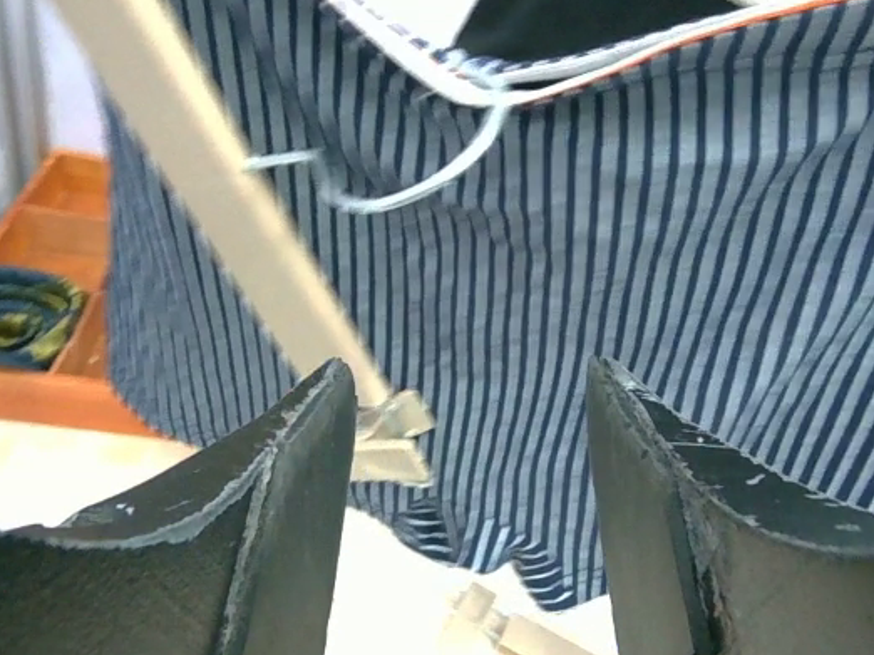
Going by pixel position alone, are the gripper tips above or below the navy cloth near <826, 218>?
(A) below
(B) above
(A) below
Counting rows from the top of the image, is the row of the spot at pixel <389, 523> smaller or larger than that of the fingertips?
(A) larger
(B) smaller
(A) larger
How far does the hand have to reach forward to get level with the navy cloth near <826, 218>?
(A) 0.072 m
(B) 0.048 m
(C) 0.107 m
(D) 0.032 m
(B) 0.048 m
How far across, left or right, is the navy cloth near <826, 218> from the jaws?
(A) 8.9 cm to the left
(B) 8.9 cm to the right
(B) 8.9 cm to the right
